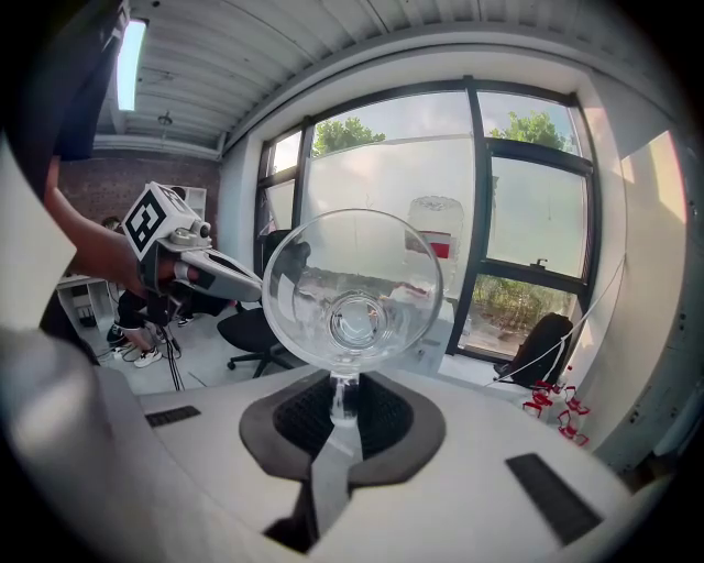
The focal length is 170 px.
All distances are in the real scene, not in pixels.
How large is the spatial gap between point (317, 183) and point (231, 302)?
6.069ft

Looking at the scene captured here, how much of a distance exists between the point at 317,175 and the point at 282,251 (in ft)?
6.45

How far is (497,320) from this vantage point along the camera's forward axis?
1013 millimetres

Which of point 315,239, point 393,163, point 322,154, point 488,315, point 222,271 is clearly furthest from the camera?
point 322,154

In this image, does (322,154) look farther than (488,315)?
Yes

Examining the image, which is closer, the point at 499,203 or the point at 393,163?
the point at 499,203

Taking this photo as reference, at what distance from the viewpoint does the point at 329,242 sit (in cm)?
9.8

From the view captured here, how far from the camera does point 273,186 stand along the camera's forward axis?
209.5cm

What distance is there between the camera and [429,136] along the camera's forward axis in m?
1.02

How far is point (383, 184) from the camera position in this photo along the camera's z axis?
4.267 ft

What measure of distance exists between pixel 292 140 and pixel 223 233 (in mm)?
1894

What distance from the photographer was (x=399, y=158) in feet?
3.88

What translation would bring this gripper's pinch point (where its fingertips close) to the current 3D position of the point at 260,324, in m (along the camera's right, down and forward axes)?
(-0.665, 0.281, 0.990)

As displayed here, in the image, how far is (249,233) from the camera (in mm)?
2241

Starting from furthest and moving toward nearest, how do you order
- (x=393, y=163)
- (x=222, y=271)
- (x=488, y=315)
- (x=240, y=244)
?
(x=240, y=244) → (x=393, y=163) → (x=488, y=315) → (x=222, y=271)

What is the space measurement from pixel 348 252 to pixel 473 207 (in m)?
1.24

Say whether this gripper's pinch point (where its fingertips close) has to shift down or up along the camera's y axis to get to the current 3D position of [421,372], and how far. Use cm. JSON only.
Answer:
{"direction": "down", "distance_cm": 38.8}

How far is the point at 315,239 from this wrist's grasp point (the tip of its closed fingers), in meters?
0.08

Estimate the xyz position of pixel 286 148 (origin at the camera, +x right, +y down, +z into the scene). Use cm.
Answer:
(-91.1, -180.1, 186.0)

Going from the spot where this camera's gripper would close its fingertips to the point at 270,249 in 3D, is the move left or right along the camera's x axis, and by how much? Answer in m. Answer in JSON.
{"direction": "left", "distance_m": 0.718}

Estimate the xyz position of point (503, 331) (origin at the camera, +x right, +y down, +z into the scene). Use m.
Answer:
(1.172, 0.408, 0.998)

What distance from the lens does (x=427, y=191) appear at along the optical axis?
1124 mm

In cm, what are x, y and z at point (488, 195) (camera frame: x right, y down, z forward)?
(89.7, -55.3, 84.1)

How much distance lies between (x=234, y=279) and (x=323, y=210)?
168.1 centimetres

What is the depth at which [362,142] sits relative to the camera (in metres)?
1.33

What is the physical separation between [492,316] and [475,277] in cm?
39.2

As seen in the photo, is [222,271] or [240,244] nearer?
[222,271]
